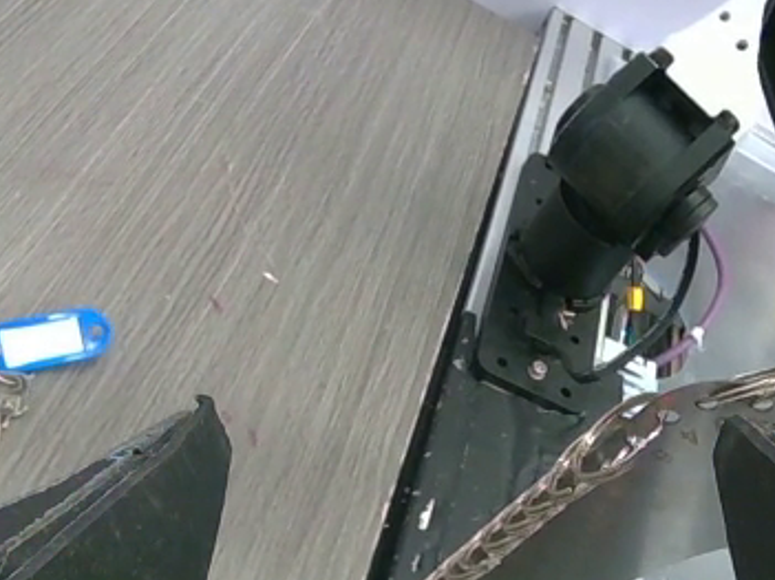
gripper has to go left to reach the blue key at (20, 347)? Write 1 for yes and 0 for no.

1

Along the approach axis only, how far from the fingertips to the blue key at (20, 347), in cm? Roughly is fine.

14 centimetres

